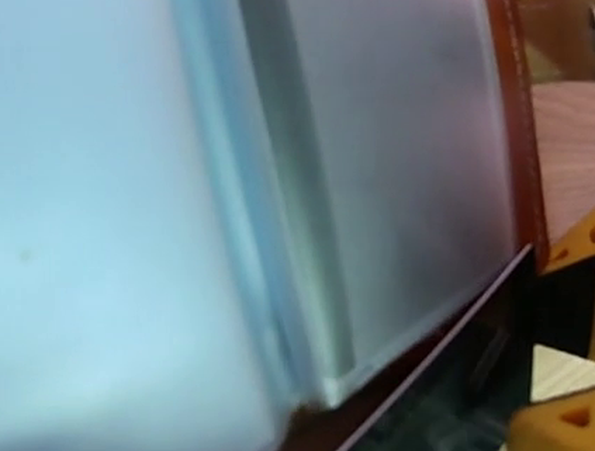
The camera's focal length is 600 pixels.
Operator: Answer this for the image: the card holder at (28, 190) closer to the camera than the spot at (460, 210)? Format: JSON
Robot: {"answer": true}
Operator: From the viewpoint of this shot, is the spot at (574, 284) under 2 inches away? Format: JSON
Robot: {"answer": false}
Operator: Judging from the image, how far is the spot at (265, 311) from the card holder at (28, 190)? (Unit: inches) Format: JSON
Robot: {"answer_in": 1.3}
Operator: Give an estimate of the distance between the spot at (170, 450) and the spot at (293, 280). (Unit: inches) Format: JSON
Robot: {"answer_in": 1.0}
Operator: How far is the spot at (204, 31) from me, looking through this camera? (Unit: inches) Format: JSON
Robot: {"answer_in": 2.5}
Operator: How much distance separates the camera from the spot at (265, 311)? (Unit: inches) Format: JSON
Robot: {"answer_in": 2.9}
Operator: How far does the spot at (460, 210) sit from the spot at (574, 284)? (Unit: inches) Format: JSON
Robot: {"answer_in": 1.9}
